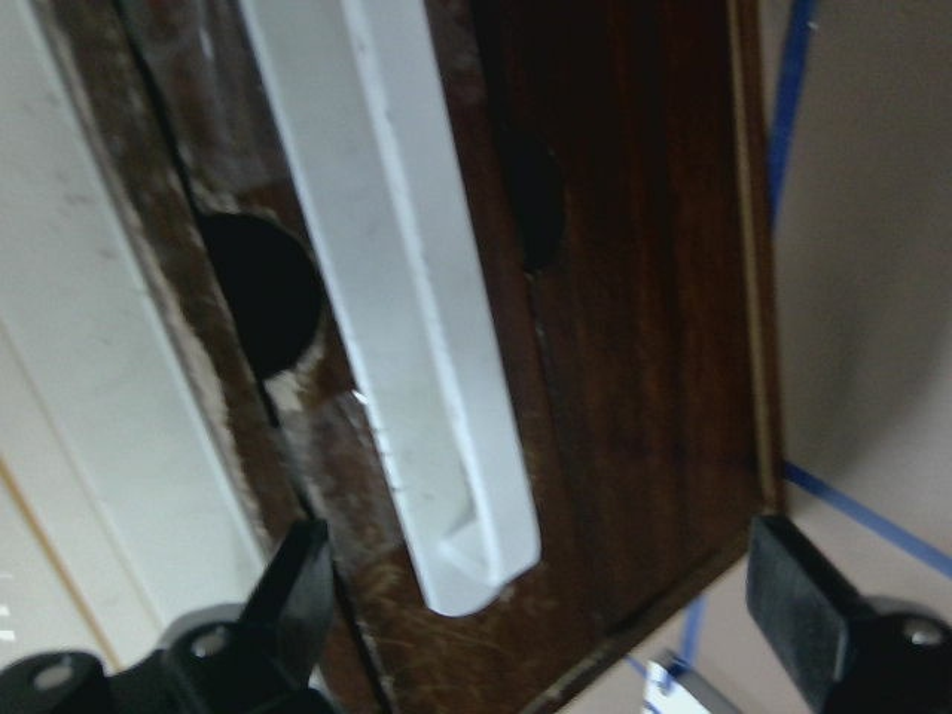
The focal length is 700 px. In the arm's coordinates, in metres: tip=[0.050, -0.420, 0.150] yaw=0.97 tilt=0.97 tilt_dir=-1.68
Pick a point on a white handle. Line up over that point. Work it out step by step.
White handle: at (454, 502)
Going straight down, the gripper lands at: (893, 302)
Error right in the image ≈ -0.030 m
Error up in the image ≈ -0.015 m
Image right, in the arm's axes = (cos(yaw), sin(yaw)) = (cos(0.97), sin(0.97)) = (0.565, 0.825)
Image up, in the arm's axes = (-sin(yaw), cos(yaw)) = (-0.825, 0.565)
Move = error right × image right + error up × image up = -0.030 × (0.565, 0.825) + (-0.015) × (-0.825, 0.565) = (-0.005, -0.033) m
Goal = tip + move = (0.050, -0.420) + (-0.005, -0.033) = (0.045, -0.453) m
Distance to move = √((-0.005)² + (-0.033)²) = 0.033 m
Lined up before moving (within 0.02 m)? 0.033 ≥ 0.02, so no
